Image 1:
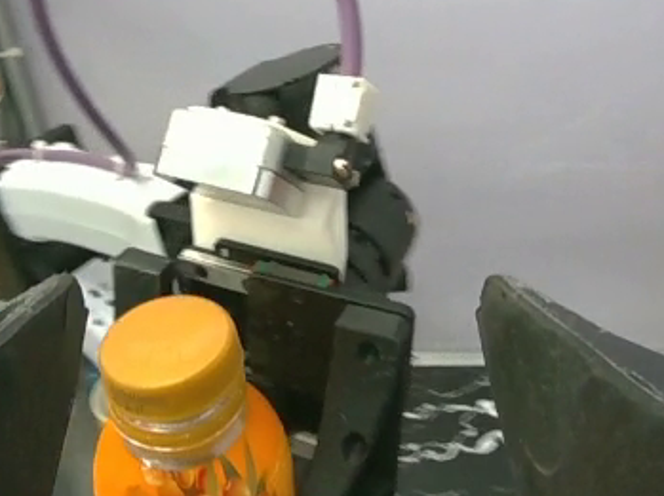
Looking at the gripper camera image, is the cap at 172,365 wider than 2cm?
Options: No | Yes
Yes

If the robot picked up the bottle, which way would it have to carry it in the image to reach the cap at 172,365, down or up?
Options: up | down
up

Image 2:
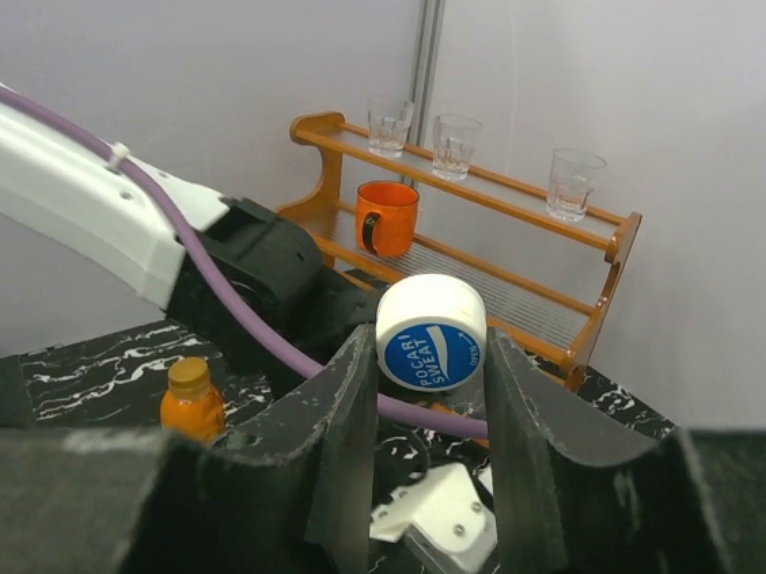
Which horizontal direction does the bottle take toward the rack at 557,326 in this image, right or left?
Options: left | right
right

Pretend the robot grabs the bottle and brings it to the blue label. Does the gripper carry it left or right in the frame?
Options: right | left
right

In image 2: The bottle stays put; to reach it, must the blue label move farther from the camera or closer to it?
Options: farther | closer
farther

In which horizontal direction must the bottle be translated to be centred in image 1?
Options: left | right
right

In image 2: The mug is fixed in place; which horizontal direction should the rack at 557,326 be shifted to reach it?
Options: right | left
left

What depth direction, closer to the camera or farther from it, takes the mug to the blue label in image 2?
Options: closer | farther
closer

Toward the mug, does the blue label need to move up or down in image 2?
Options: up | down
up

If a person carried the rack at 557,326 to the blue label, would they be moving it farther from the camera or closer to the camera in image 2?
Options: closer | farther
closer

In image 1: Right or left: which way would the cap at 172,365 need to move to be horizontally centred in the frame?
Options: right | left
right

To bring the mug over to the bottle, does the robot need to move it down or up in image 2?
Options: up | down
down

